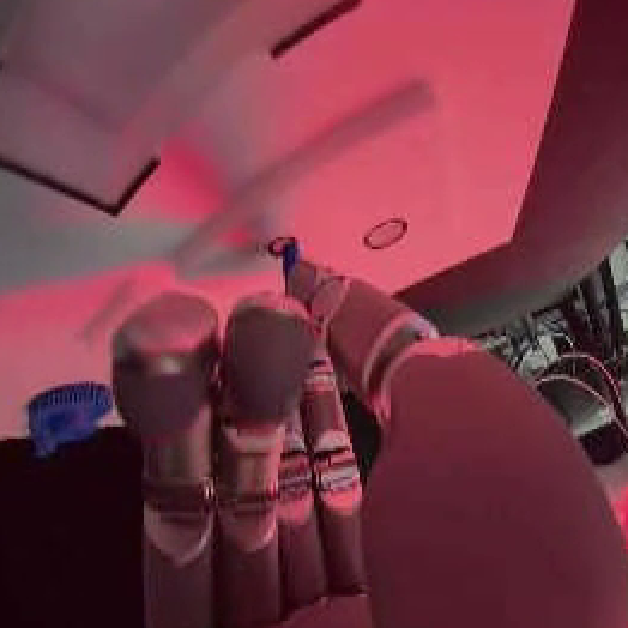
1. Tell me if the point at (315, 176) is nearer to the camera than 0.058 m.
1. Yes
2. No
2.
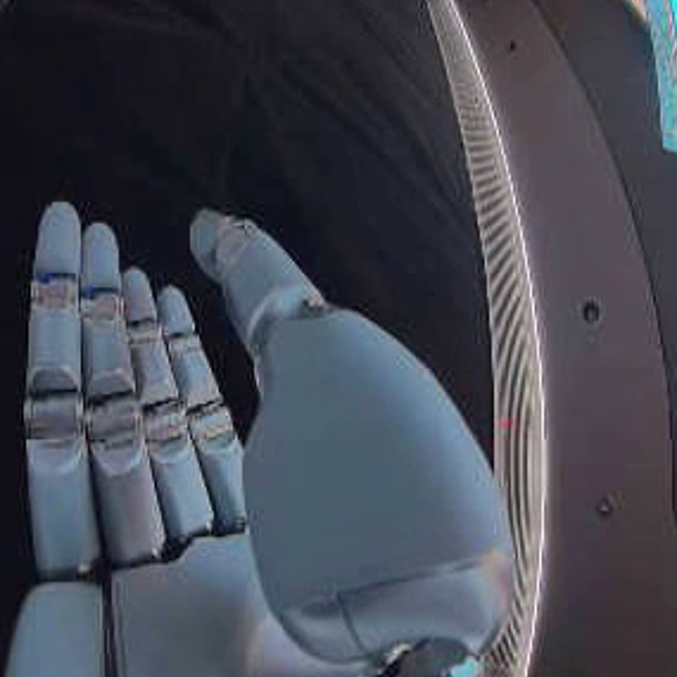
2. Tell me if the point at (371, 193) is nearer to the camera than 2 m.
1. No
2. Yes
2.
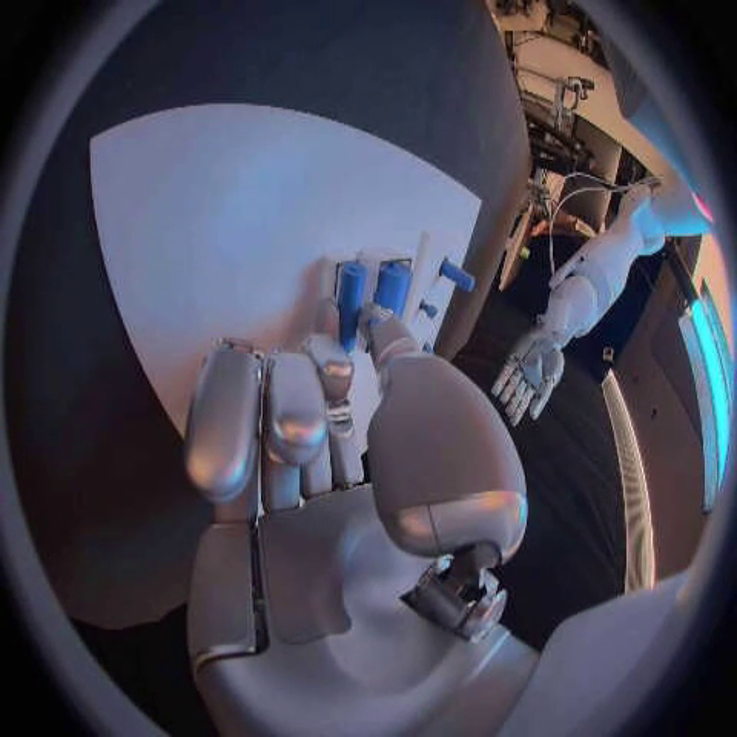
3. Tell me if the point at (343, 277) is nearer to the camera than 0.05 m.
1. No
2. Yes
1.
